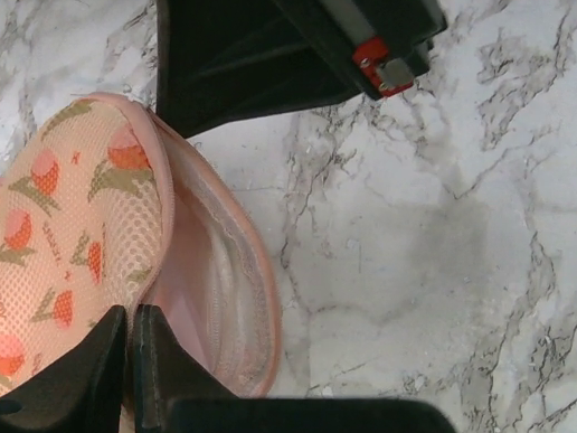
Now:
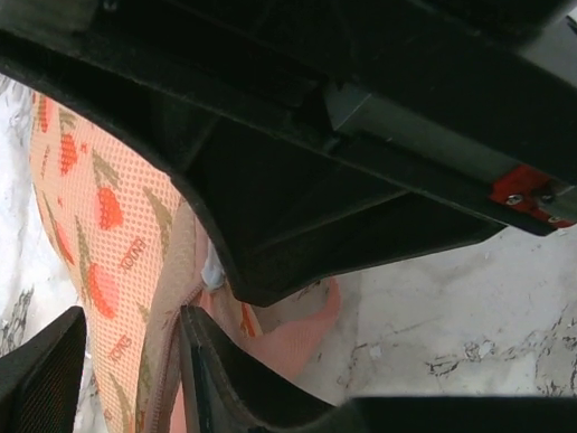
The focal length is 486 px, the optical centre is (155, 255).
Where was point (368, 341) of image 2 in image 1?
[320, 382]
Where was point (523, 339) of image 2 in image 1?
[448, 371]
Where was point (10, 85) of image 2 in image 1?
out of view
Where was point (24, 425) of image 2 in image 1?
on the gripper
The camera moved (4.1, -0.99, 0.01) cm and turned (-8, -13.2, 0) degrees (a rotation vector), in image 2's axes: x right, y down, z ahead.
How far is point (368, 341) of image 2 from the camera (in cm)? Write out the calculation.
In image 1: (320, 382)
Lens distortion: small
Without the rotation = (320, 382) rotated by (8, 13.2, 0) degrees = (451, 322)
Shift in x = 451 - 368 = 83 px
Pixels from centre = 451 - 155 = 296 px
Depth = (focal length * move right - pixels from centre * move ahead) / shift = (486 * 4.1 - 296 * 0.01) / 83 = (1992.6 - 2.96) / 83 = 1989.64 / 83 = 24.0 cm
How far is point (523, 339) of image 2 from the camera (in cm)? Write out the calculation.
In image 1: (448, 371)
Lens distortion: small
Without the rotation = (448, 371) rotated by (8, 13.2, 0) degrees = (618, 316)
Shift in x = 618 - 523 = 95 px
Pixels from centre = 618 - 155 = 463 px
Depth = (focal length * move right - pixels from centre * move ahead) / shift = (486 * 4.1 - 463 * 0.01) / 95 = (1992.6 - 4.63) / 95 = 1987.97 / 95 = 20.9 cm
